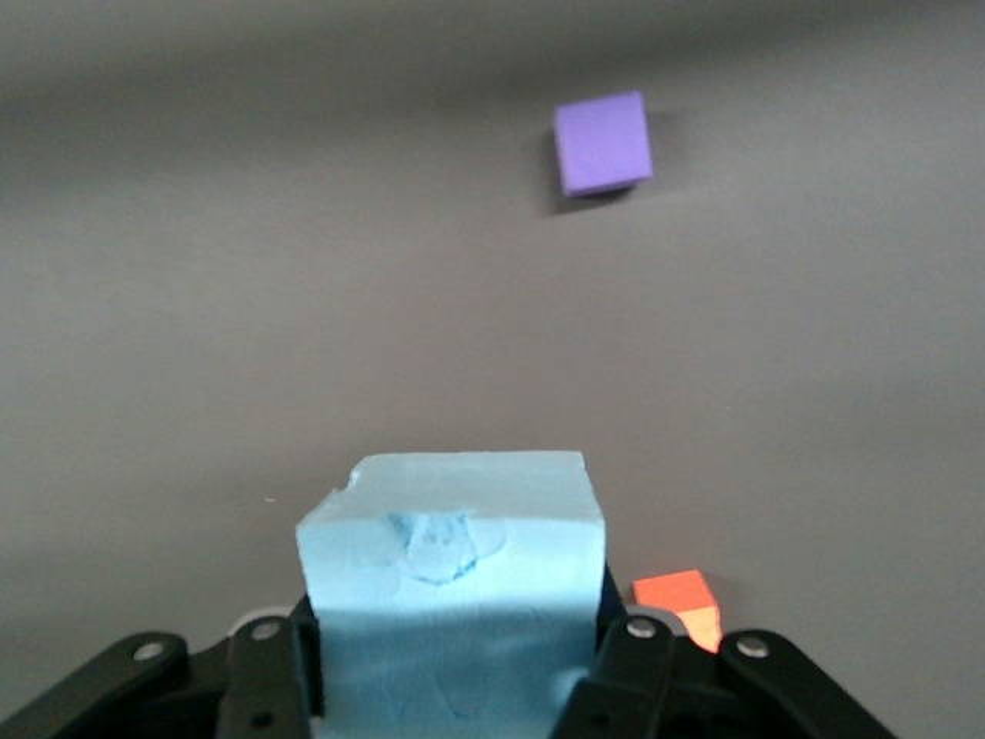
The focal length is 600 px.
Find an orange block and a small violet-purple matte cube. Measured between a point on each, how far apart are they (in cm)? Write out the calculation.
Orange block: at (682, 593), depth ≈ 52.3 cm
Small violet-purple matte cube: at (601, 134), depth ≈ 43.3 cm
Difference in the image plane ≈ 37.9 cm
Depth difference = 52.3 - 43.3 = 9.0 cm
Straight-line distance = √(difference in the image plane² + depth difference²) = √(37.9² + 9.0²) = 39.0 cm
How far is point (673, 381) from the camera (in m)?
0.522
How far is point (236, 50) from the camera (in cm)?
49.1
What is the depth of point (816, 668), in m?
0.098
